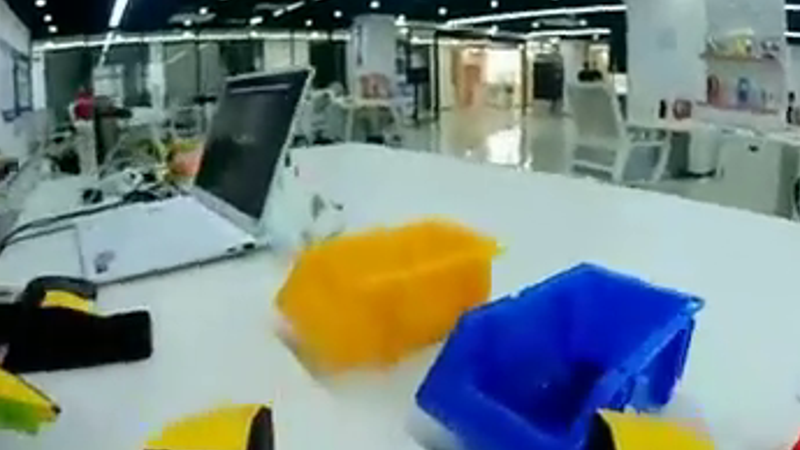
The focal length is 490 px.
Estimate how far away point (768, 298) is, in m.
0.46
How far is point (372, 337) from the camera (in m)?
0.36
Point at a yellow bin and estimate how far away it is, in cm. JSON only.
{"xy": [379, 295], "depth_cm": 36.0}
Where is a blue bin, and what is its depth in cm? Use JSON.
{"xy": [590, 342], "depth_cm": 35.3}
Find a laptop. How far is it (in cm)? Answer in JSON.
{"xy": [156, 237], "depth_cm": 63.8}
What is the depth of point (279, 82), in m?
0.71
